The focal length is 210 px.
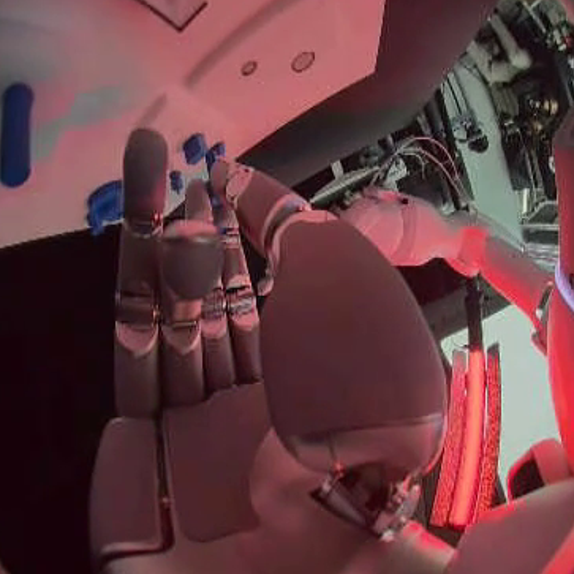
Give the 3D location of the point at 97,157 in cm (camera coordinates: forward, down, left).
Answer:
(11.7, -8.1, 15.5)

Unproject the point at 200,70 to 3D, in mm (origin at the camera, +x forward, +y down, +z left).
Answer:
(107, -118, 58)

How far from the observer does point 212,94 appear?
0.136 metres

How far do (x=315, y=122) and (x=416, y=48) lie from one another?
17.3 cm

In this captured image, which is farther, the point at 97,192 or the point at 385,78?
the point at 385,78

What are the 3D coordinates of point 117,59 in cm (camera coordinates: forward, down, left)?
(6.4, -9.7, 9.1)

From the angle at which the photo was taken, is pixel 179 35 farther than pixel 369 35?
No

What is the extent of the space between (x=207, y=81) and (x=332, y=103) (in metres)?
0.198

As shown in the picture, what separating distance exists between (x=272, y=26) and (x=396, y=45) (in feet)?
0.537

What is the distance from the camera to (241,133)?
0.220 meters

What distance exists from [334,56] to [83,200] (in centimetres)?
27.9

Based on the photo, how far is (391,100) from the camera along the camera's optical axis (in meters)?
0.308

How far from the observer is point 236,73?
126 mm

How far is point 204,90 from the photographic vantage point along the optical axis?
0.128 m

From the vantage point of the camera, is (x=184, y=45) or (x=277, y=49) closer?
(x=184, y=45)

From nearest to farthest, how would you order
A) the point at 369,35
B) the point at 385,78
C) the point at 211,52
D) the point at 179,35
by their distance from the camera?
1. the point at 179,35
2. the point at 211,52
3. the point at 369,35
4. the point at 385,78

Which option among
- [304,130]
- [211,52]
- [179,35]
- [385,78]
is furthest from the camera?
[304,130]

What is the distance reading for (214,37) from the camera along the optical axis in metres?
0.088

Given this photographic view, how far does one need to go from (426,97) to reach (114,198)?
59.5cm

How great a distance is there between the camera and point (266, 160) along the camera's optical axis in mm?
351

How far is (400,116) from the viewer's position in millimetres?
417

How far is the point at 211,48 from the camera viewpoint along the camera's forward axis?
94mm

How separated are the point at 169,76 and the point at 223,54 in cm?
3.8
